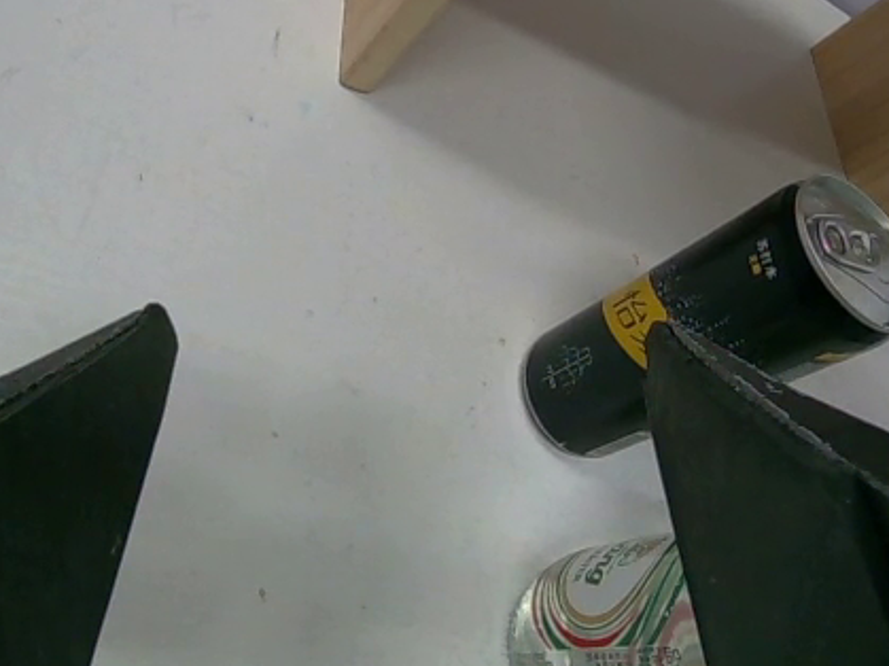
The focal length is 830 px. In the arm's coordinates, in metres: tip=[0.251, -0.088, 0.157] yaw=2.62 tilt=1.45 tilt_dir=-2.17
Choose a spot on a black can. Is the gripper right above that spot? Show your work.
Black can: at (807, 283)
Going straight down, the gripper lands at: (163, 497)
Offset right in the image: about 0.134 m
Offset up in the image: about 0.052 m
Image right, in the arm's axes = (cos(yaw), sin(yaw)) = (cos(2.62), sin(2.62)) = (-0.867, 0.498)
Image up, in the arm's axes = (-sin(yaw), cos(yaw)) = (-0.498, -0.867)
Move = offset right * image right + offset up * image up = 0.134 * (-0.867, 0.498) + 0.052 * (-0.498, -0.867) = (-0.142, 0.022) m
Goal = tip + move = (0.251, -0.088) + (-0.142, 0.022) = (0.109, -0.066) m
Length of the move = sqrt((-0.142)^2 + 0.022^2) = 0.144 m
Lined up (within 0.02 m)? 0.144 >= 0.02, so no
